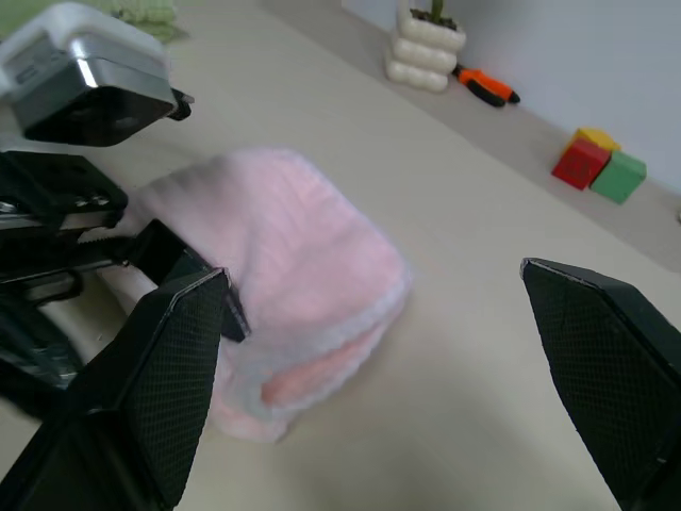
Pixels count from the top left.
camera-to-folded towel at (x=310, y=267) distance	0.226 metres.
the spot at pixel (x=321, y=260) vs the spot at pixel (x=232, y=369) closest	The spot at pixel (x=232, y=369).
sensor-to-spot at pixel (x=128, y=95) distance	0.135 metres.
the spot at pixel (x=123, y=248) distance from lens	0.185 metres.
